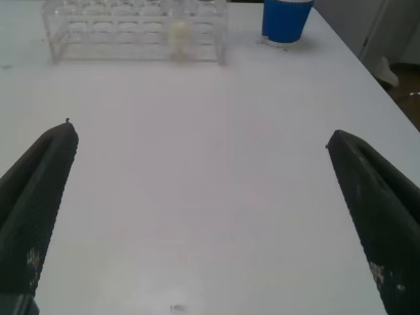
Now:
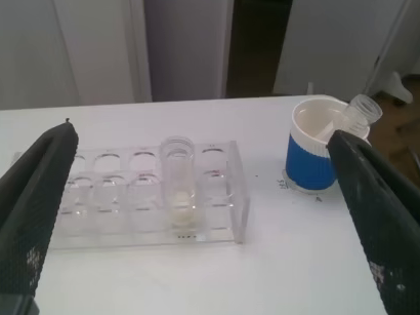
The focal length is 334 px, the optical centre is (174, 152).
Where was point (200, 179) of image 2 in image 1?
[193, 11]
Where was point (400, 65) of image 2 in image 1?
[387, 52]
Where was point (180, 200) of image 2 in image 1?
[177, 22]
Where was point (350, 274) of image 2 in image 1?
[302, 82]
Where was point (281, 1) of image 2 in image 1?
hidden
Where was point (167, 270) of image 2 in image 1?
[164, 74]
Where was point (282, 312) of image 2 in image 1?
[247, 94]
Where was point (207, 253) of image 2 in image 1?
[195, 69]
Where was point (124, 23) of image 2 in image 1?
out of view
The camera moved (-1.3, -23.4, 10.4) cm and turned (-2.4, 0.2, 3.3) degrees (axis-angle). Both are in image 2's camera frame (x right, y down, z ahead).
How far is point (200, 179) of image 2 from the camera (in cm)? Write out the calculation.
In image 1: (193, 11)
Lens distortion: small
Without the rotation = (193, 11) rotated by (2.4, -0.2, -3.3) degrees = (183, -7)
Disparity in y = -7 - 179 = -186 px
Pixels from centre = -7 - 152 = -159 px
Depth = (focal length * move down - pixels from centre * move ahead) / disparity = (334 * (-23.4) - (-159) * 10.4) / (-186) = (-7815.6 - (-1653.6)) / (-186) = -6162 / (-186) = 33.1 cm
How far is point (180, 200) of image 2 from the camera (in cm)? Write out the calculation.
In image 1: (177, 22)
Lens distortion: small
Without the rotation = (177, 22) rotated by (2.4, -0.2, -3.3) degrees = (168, 6)
Disparity in y = 6 - 200 = -194 px
Pixels from centre = 6 - 152 = -146 px
Depth = (focal length * move down - pixels from centre * move ahead) / disparity = (334 * (-23.4) - (-146) * 10.4) / (-194) = (-7815.6 - (-1518.4)) / (-194) = -6297.2 / (-194) = 32.5 cm
